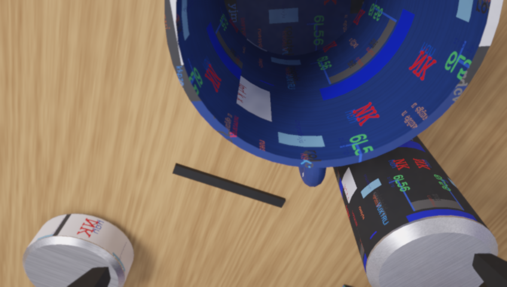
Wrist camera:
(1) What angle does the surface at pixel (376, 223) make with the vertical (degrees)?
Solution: 0
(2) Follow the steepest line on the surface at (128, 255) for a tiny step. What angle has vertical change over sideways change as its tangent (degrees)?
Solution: 90
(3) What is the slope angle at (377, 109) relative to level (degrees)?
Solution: 89
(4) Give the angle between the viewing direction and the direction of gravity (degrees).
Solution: 31
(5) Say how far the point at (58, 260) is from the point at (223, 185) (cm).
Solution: 14.9
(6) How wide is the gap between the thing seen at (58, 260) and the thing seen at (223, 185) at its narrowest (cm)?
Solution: 8.0
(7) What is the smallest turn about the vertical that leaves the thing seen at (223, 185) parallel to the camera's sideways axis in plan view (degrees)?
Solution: 22
